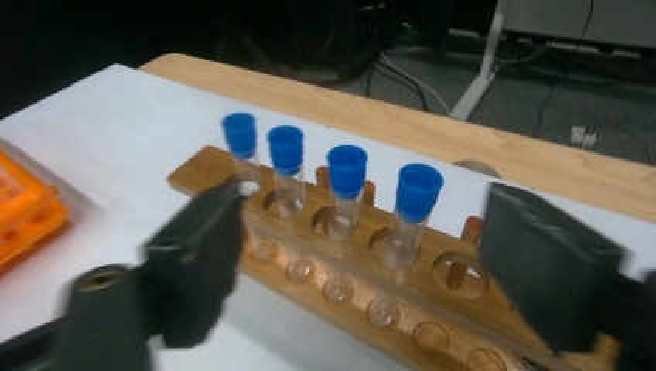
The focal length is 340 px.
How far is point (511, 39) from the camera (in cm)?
178.3
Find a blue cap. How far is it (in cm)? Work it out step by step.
Pixel: (347, 156)
Opposite edges: (348, 146), (348, 198)
Span in pixels = 198 - 146 = 52 px
Physical span ≈ 2.2 cm
Distance from the camera = focal length × physical span / span in pixels = 340 × 2.2 / 52 = 14.4 cm
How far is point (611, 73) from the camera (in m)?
1.521
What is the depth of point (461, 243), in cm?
14.8
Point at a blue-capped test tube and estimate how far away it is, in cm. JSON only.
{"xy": [237, 122], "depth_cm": 16.0}
